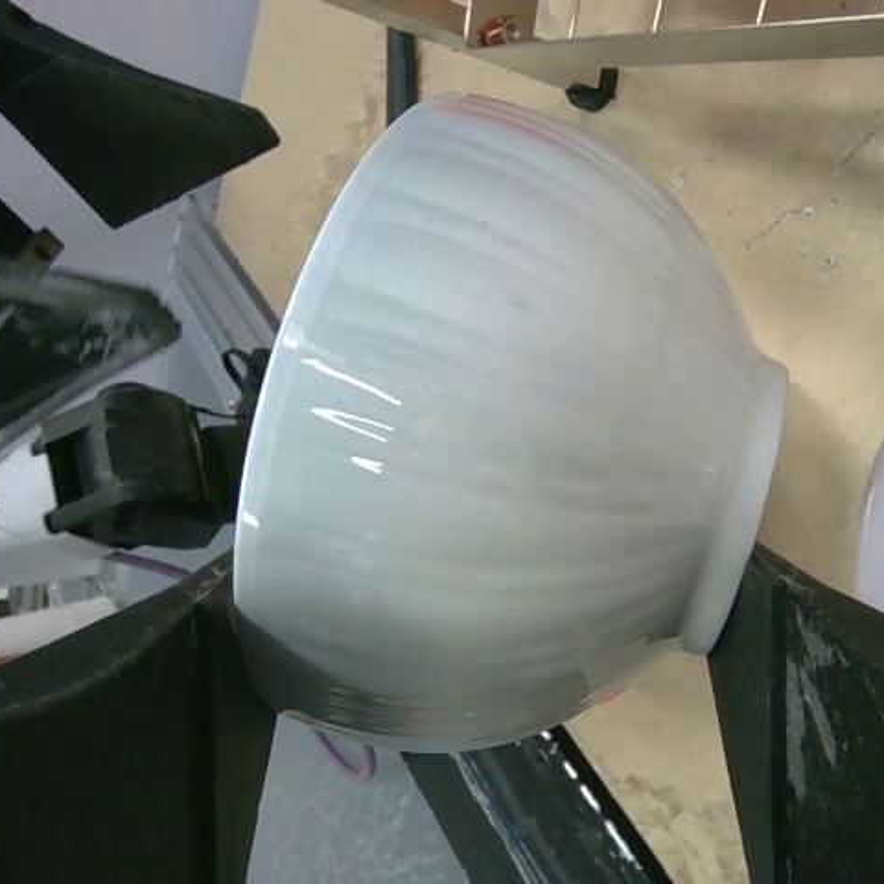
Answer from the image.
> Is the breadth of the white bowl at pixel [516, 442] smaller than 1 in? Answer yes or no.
no
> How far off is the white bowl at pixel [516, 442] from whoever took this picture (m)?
0.10
